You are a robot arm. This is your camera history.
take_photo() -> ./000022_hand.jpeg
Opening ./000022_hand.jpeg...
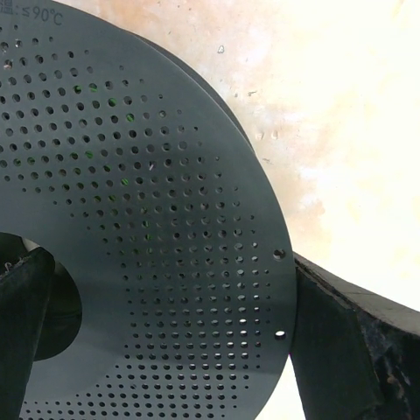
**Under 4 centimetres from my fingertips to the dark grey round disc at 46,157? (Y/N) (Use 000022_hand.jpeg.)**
N

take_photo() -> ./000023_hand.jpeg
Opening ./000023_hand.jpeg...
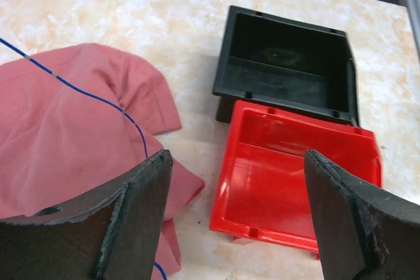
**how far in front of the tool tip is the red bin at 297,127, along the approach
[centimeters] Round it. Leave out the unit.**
10

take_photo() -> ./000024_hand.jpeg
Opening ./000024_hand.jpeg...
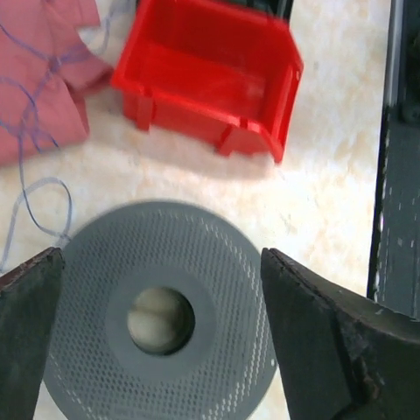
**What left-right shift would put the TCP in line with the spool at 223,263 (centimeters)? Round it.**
right 5

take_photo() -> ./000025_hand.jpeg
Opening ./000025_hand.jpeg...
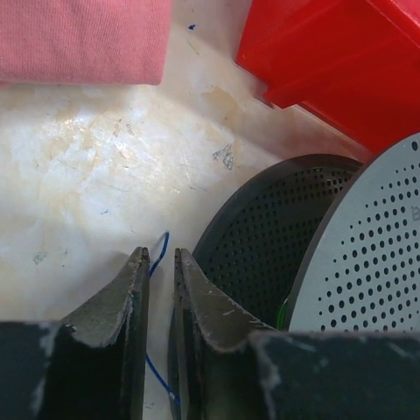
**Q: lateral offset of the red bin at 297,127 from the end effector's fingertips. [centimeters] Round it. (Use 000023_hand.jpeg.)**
right 6

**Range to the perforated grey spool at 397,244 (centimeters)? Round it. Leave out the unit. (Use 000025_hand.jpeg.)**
13

